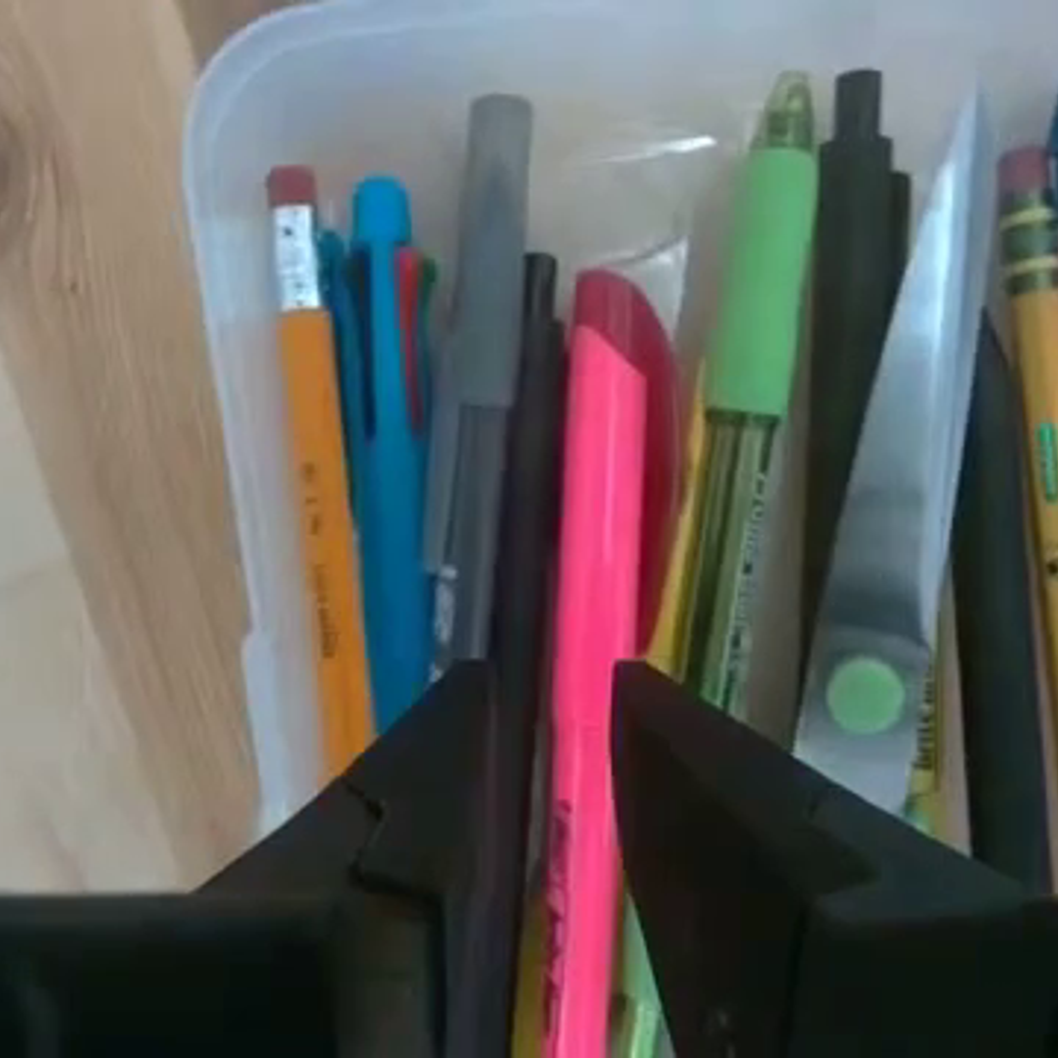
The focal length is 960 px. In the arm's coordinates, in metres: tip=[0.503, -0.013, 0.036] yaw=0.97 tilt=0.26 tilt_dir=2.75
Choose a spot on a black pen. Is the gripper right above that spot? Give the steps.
Black pen: pixel (997, 630)
Spot straight below the gripper: (544, 651)
Error right in the picture: about 0.063 m
Error up in the picture: about 0.003 m
Picture right, in the arm's axes = (cos(yaw), sin(yaw)) = (cos(0.97), sin(0.97)) = (0.565, 0.825)
Picture up, in the arm's axes = (-sin(yaw), cos(yaw)) = (-0.825, 0.565)
Move = error right * picture right + error up * picture up = 0.063 * (0.565, 0.825) + 0.003 * (-0.825, 0.565) = (0.033, 0.054) m
Goal = tip + move = (0.503, -0.013) + (0.033, 0.054) = (0.536, 0.041) m
Length of the move = sqrt(0.033^2 + 0.054^2) = 0.063 m
Lined up (within 0.02 m)? 0.063 >= 0.02, so no
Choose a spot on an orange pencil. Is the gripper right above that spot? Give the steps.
Orange pencil: pixel (304, 327)
Spot straight below the gripper: (544, 651)
Error right in the picture: about -0.034 m
Error up in the picture: about 0.044 m
Picture right, in the arm's axes = (cos(yaw), sin(yaw)) = (cos(0.97), sin(0.97)) = (0.565, 0.825)
Picture up, in the arm's axes = (-sin(yaw), cos(yaw)) = (-0.825, 0.565)
Move = error right * picture right + error up * picture up = -0.034 * (0.565, 0.825) + 0.044 * (-0.825, 0.565) = (-0.056, -0.003) m
Goal = tip + move = (0.503, -0.013) + (-0.056, -0.003) = (0.447, -0.016) m
Length of the move = sqrt((-0.056)^2 + (-0.003)^2) = 0.056 m
Lined up (within 0.02 m)? 0.056 >= 0.02, so no
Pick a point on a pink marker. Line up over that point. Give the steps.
Pink marker: pixel (606, 427)
Spot straight below the gripper: (544, 651)
Error right in the picture: about 0.008 m
Error up in the picture: about 0.031 m
Picture right, in the arm's axes = (cos(yaw), sin(yaw)) = (cos(0.97), sin(0.97)) = (0.565, 0.825)
Picture up, in the arm's axes = (-sin(yaw), cos(yaw)) = (-0.825, 0.565)
Move = error right * picture right + error up * picture up = 0.008 * (0.565, 0.825) + 0.031 * (-0.825, 0.565) = (-0.021, 0.024) m
Goal = tip + move = (0.503, -0.013) + (-0.021, 0.024) = (0.482, 0.011) m
Length of the move = sqrt((-0.021)^2 + 0.024^2) = 0.032 m
Already lined up (within 0.02 m)? 0.032 >= 0.02, so no
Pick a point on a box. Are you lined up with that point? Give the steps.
Box: pixel (336, 89)
Spot straight below the gripper: (544, 651)
Error right in the picture: about -0.032 m
Error up in the picture: about 0.082 m
Picture right, in the arm's axes = (cos(yaw), sin(yaw)) = (cos(0.97), sin(0.97)) = (0.565, 0.825)
Picture up, in the arm's axes = (-sin(yaw), cos(yaw)) = (-0.825, 0.565)
Move = error right * picture right + error up * picture up = -0.032 * (0.565, 0.825) + 0.082 * (-0.825, 0.565) = (-0.086, 0.020) m
Goal = tip + move = (0.503, -0.013) + (-0.086, 0.020) = (0.417, 0.007) m
Length of the move = sqrt((-0.086)^2 + 0.020^2) = 0.088 m
Lined up (within 0.02 m)? 0.088 >= 0.02, so no
